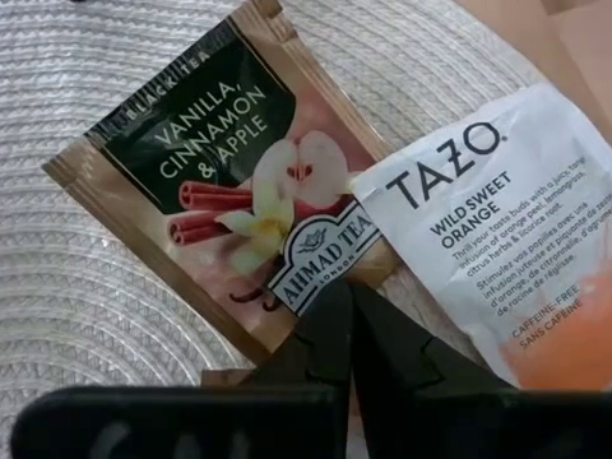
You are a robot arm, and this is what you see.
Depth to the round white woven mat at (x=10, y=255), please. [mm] 94 millimetres
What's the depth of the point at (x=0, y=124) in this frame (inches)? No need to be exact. 4 inches
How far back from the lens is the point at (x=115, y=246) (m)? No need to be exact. 0.10 metres
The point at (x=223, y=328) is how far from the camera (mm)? 88 millimetres
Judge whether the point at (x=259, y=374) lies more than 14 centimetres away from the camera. No
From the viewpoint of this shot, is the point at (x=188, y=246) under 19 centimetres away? Yes
